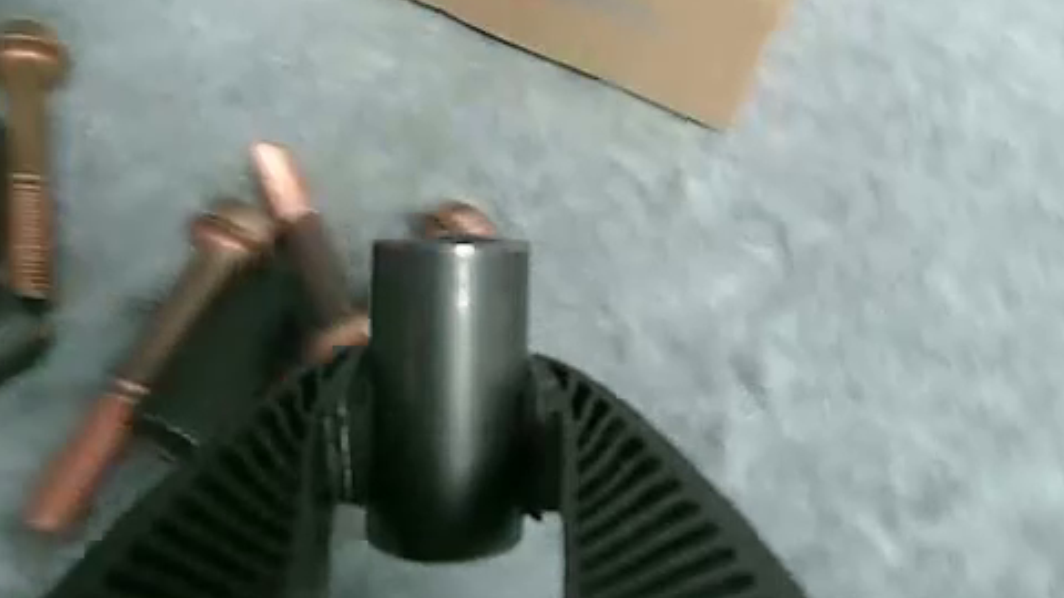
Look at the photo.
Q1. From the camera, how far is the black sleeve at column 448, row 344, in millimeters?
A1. 117 millimeters

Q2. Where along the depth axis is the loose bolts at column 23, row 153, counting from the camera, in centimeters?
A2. 22.2 centimeters

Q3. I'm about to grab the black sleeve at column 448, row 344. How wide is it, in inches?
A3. 0.7 inches

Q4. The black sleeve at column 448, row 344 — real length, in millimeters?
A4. 38 millimeters

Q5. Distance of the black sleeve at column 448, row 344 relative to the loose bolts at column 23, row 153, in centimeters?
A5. 14.7 centimeters

